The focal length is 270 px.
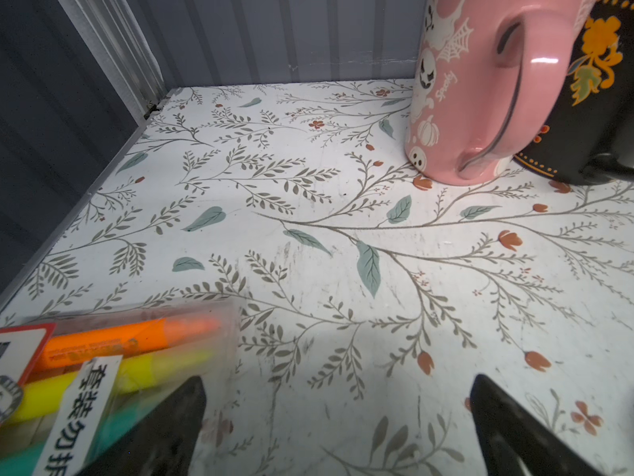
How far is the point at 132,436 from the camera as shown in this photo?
7.1 cm

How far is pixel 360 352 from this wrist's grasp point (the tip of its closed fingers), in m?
0.053

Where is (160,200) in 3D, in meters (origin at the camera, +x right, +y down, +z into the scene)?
(-0.129, -0.029, 0.233)

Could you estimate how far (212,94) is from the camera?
0.339 metres

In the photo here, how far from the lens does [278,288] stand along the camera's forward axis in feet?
0.563

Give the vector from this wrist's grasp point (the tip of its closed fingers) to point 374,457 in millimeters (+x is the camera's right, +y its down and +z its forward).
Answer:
(19, 40, 23)

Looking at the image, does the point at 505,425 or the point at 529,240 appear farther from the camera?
the point at 529,240

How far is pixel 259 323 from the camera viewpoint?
159 millimetres

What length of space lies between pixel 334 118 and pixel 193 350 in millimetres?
237

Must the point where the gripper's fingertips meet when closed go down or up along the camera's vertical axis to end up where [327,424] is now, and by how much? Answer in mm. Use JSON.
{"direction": "down", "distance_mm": 32}

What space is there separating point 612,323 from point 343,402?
0.153 metres

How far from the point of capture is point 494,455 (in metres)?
0.077

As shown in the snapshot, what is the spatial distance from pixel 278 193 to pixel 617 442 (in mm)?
232

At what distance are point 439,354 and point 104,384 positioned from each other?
0.163 meters

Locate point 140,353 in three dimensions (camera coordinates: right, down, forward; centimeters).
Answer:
(-9.0, 5.5, 14.4)

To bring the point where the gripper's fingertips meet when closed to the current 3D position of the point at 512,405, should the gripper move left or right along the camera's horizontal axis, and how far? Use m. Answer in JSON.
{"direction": "right", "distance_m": 0.050}

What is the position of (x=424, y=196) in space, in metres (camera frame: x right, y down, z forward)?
(0.086, -0.030, 0.206)

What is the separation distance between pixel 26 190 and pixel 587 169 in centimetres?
48.0

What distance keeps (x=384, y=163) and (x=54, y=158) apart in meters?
0.335

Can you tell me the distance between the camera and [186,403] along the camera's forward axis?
0.086 meters

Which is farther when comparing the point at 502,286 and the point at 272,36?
the point at 272,36

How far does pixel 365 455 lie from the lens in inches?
4.63

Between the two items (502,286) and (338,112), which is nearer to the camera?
(502,286)

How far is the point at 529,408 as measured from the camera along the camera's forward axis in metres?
0.118

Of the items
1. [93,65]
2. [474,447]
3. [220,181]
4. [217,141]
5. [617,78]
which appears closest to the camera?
[474,447]

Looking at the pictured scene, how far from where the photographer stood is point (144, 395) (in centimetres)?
13.0

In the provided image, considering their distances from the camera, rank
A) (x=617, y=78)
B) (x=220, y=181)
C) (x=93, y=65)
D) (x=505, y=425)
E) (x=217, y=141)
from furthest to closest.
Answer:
(x=93, y=65) > (x=217, y=141) > (x=220, y=181) > (x=617, y=78) > (x=505, y=425)
